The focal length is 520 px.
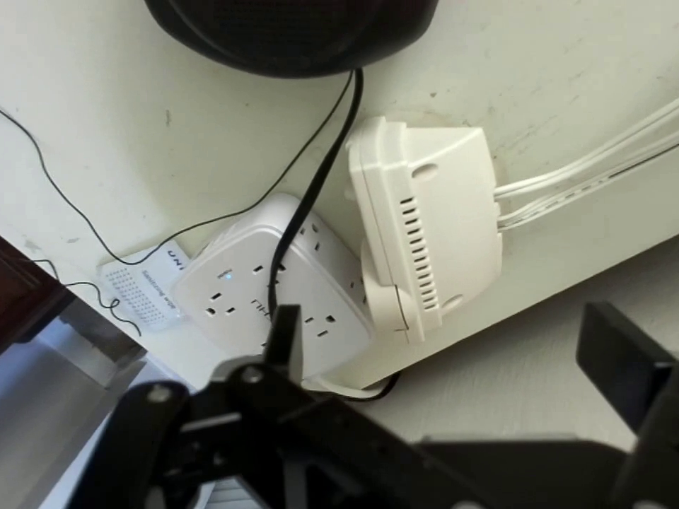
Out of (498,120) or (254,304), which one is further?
(254,304)

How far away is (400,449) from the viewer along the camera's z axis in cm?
8.5

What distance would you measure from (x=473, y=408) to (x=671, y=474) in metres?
0.294

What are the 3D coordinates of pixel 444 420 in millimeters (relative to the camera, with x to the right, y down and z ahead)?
(75, 119, 370)

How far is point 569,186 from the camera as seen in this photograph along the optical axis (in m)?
0.278

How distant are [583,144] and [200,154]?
0.212m

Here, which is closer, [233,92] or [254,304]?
[233,92]

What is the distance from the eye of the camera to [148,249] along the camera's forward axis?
35.7 cm

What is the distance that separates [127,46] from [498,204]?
219 mm

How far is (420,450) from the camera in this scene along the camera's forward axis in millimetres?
86

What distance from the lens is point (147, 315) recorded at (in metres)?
0.393

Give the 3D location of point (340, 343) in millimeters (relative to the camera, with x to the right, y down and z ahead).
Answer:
(1, 55, 315)

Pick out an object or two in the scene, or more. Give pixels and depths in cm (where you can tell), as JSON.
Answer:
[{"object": "black cord", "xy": [319, 177]}, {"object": "card", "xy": [139, 290], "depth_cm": 37.9}, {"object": "white clock", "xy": [449, 212]}, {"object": "power strip", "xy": [245, 290], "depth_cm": 30.5}]

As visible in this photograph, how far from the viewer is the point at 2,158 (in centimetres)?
34.0

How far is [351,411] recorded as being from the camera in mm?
95

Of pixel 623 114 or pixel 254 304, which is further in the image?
pixel 254 304

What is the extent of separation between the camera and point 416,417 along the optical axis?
1.278ft

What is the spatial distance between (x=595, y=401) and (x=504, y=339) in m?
0.082
